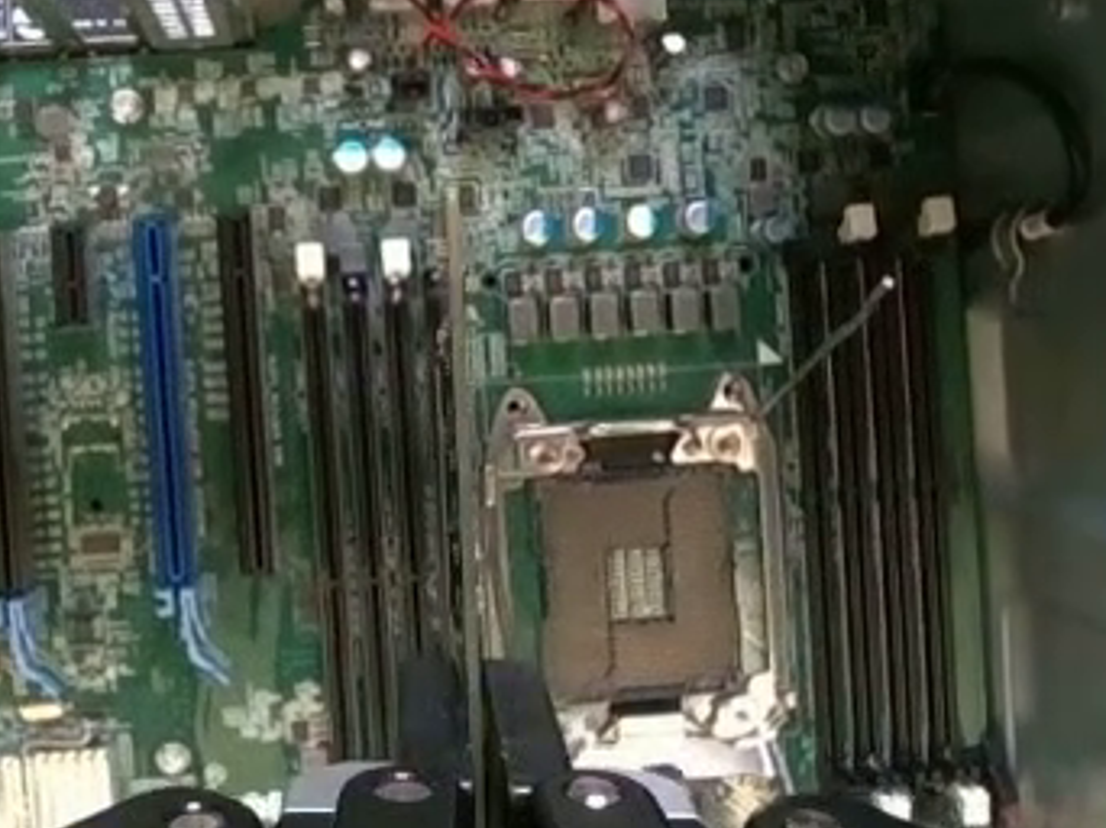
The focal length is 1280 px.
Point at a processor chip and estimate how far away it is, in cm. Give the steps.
Location: (641, 587)
Opposite edges: (636, 479), (644, 695)
Apparent span = √((644 − 636)² + (695 − 479)²) = 216 px
Physical span ≈ 5.6 cm
Distance = focal length × physical span ÷ apparent span = 1280 × 5.6 ÷ 216 = 33.2 cm
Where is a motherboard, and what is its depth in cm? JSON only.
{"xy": [160, 396], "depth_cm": 31.5}
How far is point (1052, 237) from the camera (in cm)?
29.9
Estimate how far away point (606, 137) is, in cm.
32.9
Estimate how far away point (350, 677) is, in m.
0.323
